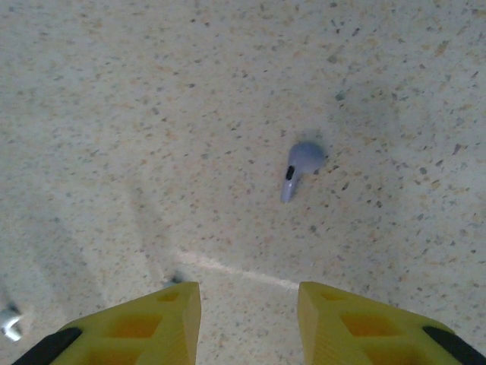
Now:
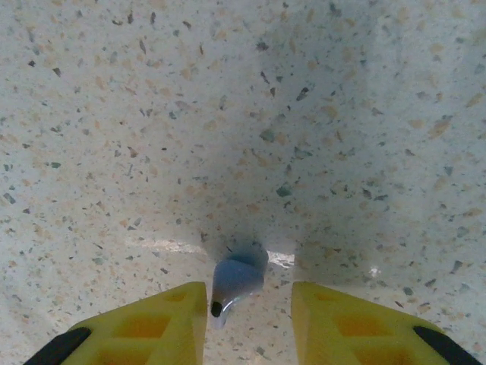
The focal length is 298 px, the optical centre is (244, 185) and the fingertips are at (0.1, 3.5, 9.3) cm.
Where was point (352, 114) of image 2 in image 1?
[386, 43]
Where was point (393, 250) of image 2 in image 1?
[412, 137]
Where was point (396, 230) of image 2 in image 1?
[414, 122]
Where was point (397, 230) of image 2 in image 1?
[415, 122]
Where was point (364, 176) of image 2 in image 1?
[393, 84]
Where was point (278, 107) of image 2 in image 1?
[340, 41]
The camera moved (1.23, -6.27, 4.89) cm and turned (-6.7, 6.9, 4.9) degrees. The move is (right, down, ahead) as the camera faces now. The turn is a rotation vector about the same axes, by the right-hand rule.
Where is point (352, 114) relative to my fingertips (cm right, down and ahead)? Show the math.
Match in image 1: (386, 43)
Lens distortion: small
With the camera's turn undone = (386, 43) rotated by (6.7, -6.9, -4.9) degrees = (338, -5)
Disparity in y = -5 − 114 = -119 px
Pixels from centre = -5 − 185 = -190 px
Depth = (focal length × move down − pixels from centre × move ahead) / disparity = (298 × (-6.27) − (-190) × 4.89) / (-119) = (-1868.46 − (-929.1)) / (-119) = -939.36 / (-119) = 7.9 cm
Right of the camera = (x − centre x) × depth / focal length = (352 − 244) × 7.9 / 298 = 2.9 cm
Down from the camera = (y − centre y) × depth / focal length = (114 − 185) × 7.9 / 298 = -1.9 cm
Offset = (right, down, depth) − fingertips = (2.9, -1.9, 7.9) − (0.1, 3.5, 9.3) = (2.8, -5.4, -1.4) cm
Is that point where the fingertips would close? no
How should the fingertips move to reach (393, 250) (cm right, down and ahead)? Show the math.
Match in image 1: (412, 137)
Lens distortion: small
With the camera's turn undone = (412, 137) rotated by (6.7, -6.9, -4.9) degrees = (365, 92)
Disparity in y = 92 − 250 = -158 px
Pixels from centre = 92 − 185 = -93 px
Depth = (focal length × move down − pixels from centre × move ahead) / disparity = (298 × (-6.27) − (-93) × 4.89) / (-158) = (-1868.46 − (-454.77)) / (-158) = -1413.69 / (-158) = 8.9 cm
Right of the camera = (x − centre x) × depth / focal length = (393 − 244) × 8.9 / 298 = 4.5 cm
Down from the camera = (y − centre y) × depth / focal length = (250 − 185) × 8.9 / 298 = 1.9 cm
Offset = (right, down, depth) − fingertips = (4.5, 1.9, 8.9) − (0.1, 3.5, 9.3) = (4.4, -1.6, -0.4) cm
Is that point where the fingertips would close? maybe
